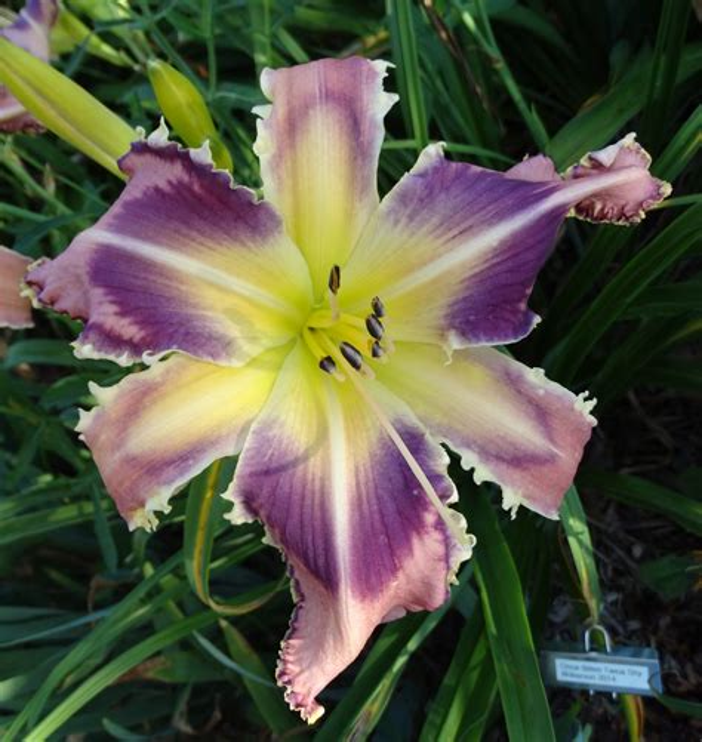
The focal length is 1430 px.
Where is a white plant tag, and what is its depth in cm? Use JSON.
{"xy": [604, 670], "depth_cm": 96.4}
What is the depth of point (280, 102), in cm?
85.5
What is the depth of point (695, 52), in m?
1.15
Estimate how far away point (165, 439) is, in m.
0.84
